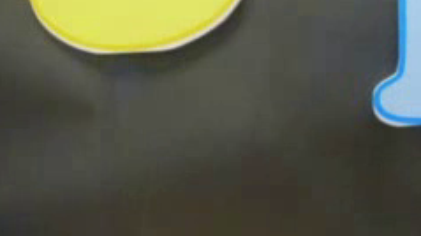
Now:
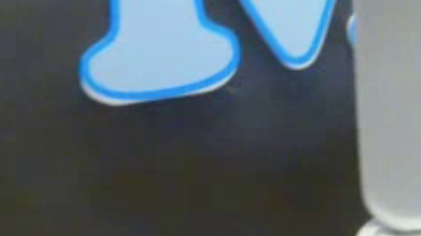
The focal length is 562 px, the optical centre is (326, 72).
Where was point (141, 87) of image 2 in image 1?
[416, 114]
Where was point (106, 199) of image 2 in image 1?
[374, 196]
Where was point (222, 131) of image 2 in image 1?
out of view
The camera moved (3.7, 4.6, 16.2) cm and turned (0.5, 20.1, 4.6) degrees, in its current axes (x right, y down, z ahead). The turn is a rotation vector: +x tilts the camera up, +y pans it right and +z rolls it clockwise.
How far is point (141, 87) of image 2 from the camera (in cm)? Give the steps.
In image 1: (416, 114)
Lens distortion: too large to triangulate
Estimated depth ≈ 44.6 cm
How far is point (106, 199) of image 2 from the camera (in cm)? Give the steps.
In image 1: (374, 196)
Lens distortion: too large to triangulate
Estimated depth ≈ 44.2 cm
